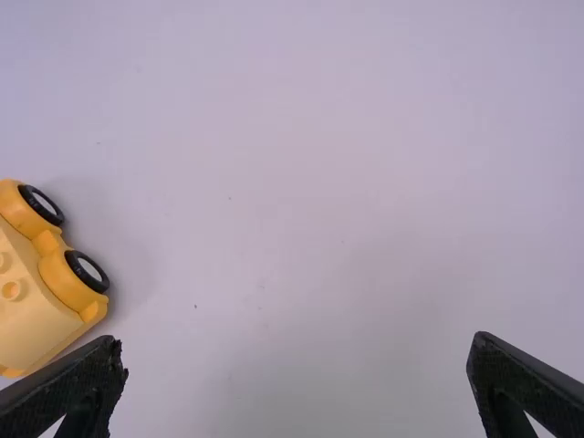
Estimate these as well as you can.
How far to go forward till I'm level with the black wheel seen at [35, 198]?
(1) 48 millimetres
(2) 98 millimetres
(2)

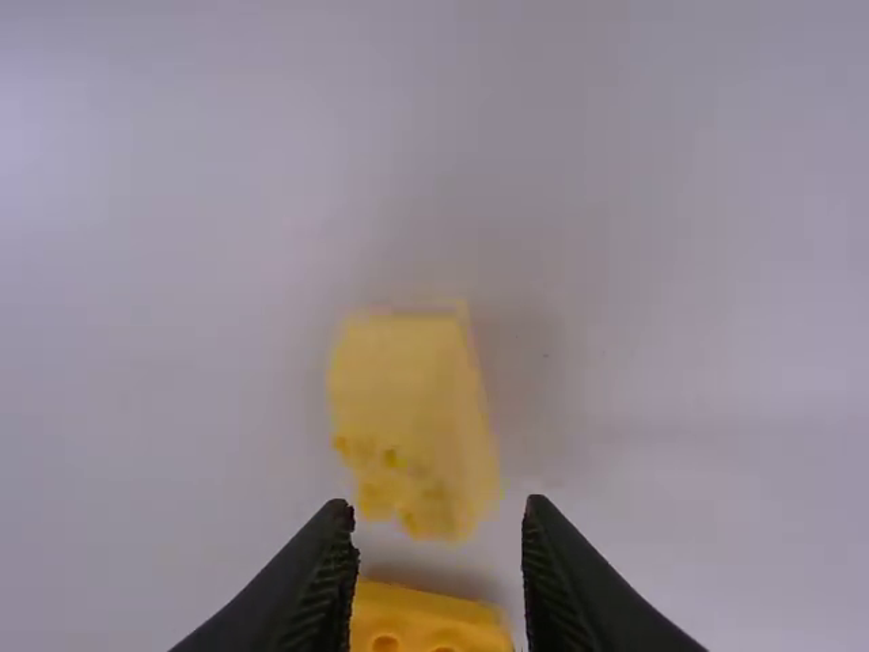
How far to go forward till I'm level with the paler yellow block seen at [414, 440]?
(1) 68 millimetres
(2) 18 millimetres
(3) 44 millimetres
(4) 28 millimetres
(4)

